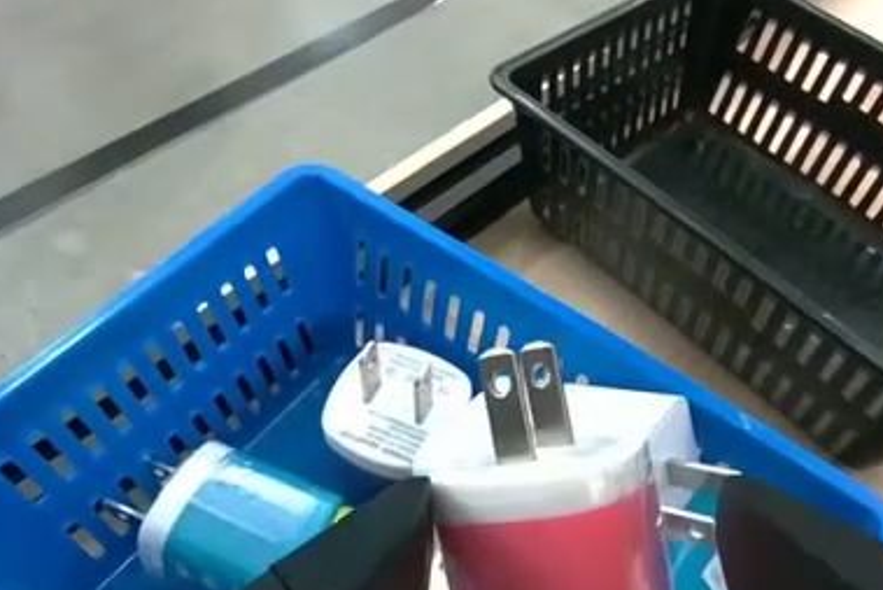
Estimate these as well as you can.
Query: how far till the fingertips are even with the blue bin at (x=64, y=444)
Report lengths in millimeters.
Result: 38mm
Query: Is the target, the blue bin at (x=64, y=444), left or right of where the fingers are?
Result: left
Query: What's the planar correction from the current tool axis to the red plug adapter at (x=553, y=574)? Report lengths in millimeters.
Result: 5mm left, 5mm down
